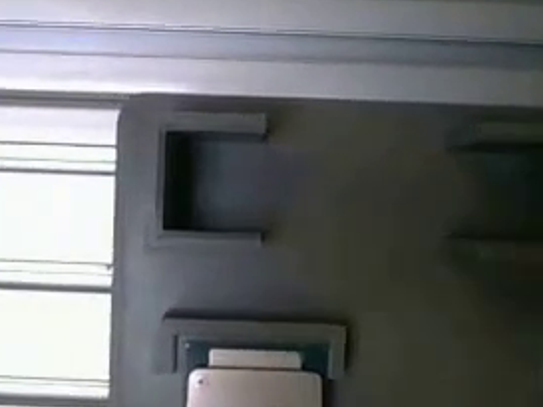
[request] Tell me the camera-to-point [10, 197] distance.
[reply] 25.9 cm
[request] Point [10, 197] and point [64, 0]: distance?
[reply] 6.8 cm
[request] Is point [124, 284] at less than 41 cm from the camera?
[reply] Yes
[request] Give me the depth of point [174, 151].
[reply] 23.6 cm
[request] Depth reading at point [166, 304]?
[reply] 25.3 cm
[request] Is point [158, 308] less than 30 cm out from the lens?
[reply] Yes
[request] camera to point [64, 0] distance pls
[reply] 25.9 cm
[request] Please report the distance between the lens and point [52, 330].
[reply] 26.0 cm
